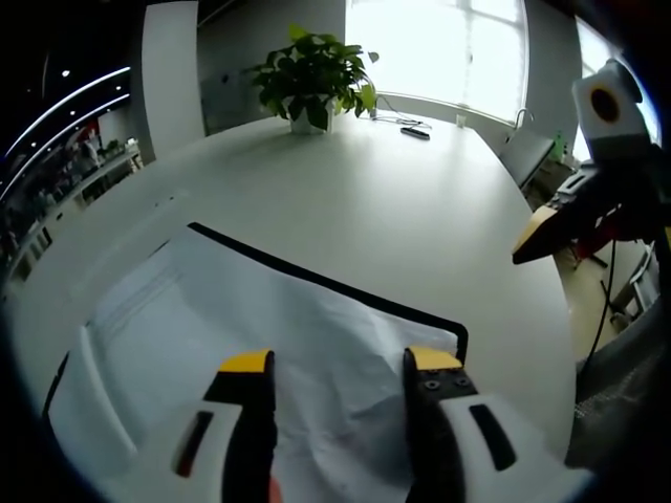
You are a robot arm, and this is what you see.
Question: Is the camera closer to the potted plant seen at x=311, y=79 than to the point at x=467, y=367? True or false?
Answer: false

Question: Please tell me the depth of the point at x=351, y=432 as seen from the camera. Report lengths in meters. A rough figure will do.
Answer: 0.08 m

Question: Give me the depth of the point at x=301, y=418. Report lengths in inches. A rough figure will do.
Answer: 3 in

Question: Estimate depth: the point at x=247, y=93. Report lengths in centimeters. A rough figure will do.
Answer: 208 cm

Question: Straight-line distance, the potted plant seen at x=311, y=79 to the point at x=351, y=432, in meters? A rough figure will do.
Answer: 0.65 m

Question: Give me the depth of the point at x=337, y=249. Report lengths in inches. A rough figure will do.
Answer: 8 in

